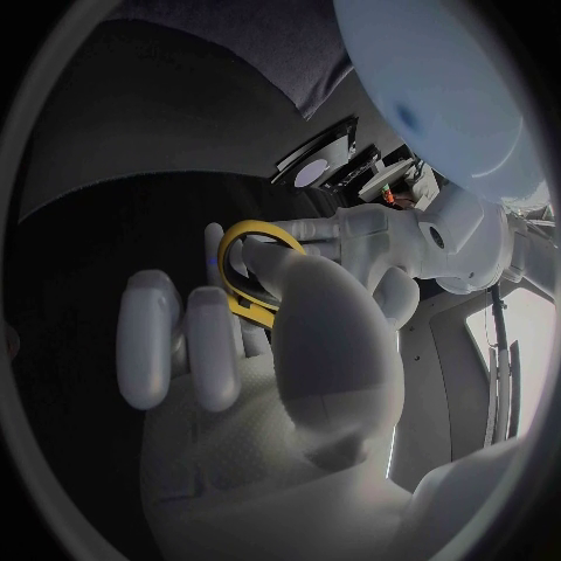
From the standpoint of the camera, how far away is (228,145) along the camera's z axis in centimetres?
16.0

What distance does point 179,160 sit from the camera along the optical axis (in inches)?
5.40

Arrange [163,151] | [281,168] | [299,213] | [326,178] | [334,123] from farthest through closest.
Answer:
[299,213], [326,178], [281,168], [334,123], [163,151]

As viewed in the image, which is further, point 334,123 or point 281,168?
point 281,168

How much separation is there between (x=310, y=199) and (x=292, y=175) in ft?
3.071

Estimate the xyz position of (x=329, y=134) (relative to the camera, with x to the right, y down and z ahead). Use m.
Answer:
(0.092, -0.201, 0.220)

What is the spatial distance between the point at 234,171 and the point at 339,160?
0.252m

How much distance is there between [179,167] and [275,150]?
14.3 centimetres

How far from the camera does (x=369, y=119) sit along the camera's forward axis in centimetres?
21.5

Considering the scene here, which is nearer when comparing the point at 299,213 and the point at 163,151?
the point at 163,151

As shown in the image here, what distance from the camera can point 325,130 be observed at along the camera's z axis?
0.701 ft

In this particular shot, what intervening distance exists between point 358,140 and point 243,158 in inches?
10.62

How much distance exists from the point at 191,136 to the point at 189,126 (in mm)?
10

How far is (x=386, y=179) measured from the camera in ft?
3.458

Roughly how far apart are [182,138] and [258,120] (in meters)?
0.088

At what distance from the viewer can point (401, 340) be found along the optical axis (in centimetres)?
173.7

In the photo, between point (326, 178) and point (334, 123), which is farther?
point (326, 178)

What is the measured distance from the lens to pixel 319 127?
0.204 metres

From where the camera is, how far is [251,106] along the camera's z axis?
0.128 m

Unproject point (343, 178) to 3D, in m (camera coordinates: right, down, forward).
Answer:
(0.201, -0.244, 0.411)

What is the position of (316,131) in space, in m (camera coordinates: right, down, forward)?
(0.066, -0.194, 0.209)

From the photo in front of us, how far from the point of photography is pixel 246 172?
22.7 cm

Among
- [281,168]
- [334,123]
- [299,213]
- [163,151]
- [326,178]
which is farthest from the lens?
[299,213]
